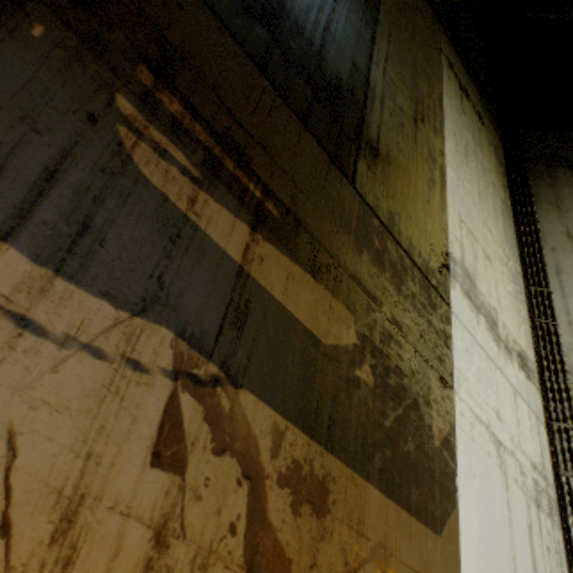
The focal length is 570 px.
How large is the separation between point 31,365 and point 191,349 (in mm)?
646

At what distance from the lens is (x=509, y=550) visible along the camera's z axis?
3.90 meters

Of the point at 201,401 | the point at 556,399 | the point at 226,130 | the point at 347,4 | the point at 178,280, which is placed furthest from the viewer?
the point at 556,399

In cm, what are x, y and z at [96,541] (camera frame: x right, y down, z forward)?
(-55, 75, 168)

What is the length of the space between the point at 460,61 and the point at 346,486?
8.23 m

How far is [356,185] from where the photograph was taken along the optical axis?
4.10m

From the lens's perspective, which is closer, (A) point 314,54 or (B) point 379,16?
(A) point 314,54

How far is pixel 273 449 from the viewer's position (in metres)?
2.40

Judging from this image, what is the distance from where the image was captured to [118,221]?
7.28 feet

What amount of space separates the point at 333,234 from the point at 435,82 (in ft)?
14.9

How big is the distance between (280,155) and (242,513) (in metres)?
2.05

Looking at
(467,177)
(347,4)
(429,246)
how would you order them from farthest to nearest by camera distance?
(467,177)
(347,4)
(429,246)

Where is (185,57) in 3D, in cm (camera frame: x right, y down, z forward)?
(-50, -115, 299)

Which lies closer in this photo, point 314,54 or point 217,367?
point 217,367

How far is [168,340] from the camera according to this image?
2181 millimetres

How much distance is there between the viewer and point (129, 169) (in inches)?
93.3

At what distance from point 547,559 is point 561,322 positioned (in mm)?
3159

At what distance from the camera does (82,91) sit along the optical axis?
2.33 meters

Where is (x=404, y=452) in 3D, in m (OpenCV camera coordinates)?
(0.70, 0.98, 3.25)

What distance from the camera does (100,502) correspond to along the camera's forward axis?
173cm

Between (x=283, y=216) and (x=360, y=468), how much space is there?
1408mm

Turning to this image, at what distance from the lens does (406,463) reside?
3217 mm

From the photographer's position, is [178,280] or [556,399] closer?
[178,280]
